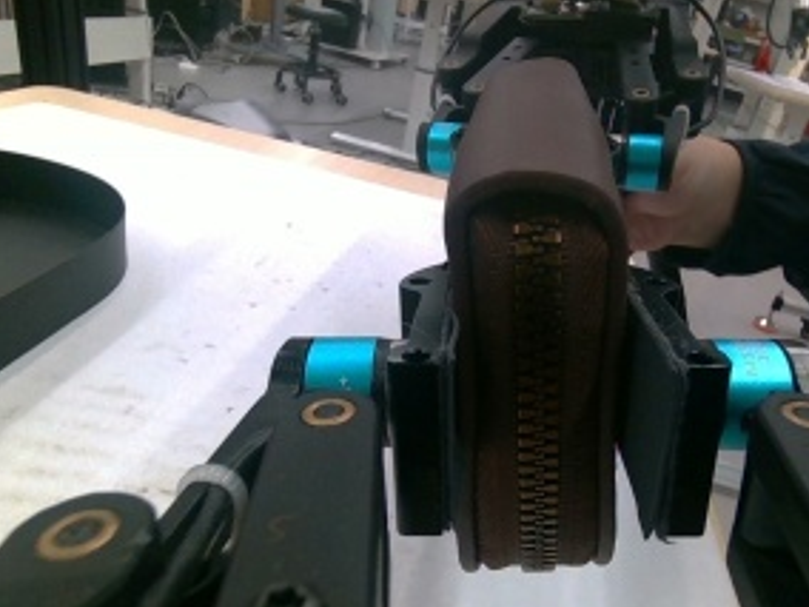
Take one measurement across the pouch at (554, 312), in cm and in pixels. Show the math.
Physical span: about 2.5 cm
Opposite edges: (450, 315), (623, 311)
Span in the image = sqrt((623 - 450)^2 + (315 - 311)^2) = 173 px
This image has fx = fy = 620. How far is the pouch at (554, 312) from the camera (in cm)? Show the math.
Distance from the camera = focal length * physical span / span in the image = 620 * 2.5 / 173 = 9.0 cm
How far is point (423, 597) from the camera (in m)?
0.192
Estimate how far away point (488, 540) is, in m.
0.097
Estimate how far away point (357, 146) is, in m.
2.682
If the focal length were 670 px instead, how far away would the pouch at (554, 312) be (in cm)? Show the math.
Distance from the camera = focal length * physical span / span in the image = 670 * 2.5 / 173 = 9.7 cm
